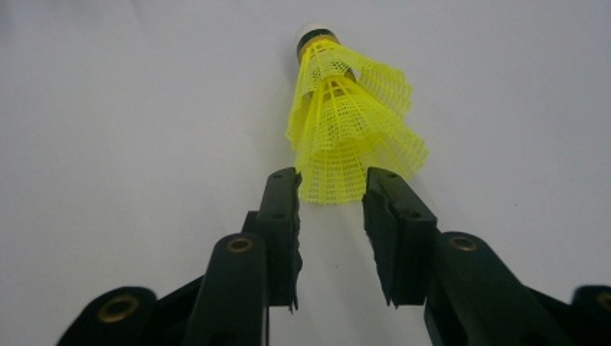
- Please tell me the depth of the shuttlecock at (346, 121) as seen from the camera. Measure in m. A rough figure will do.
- ~0.14 m
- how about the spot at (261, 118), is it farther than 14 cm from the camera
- yes
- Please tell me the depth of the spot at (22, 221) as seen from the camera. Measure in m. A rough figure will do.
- ~0.16 m
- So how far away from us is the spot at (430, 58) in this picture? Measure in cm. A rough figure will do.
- ~22 cm
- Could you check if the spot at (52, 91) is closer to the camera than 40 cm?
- yes
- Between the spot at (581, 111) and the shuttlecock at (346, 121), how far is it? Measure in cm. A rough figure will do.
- ~19 cm
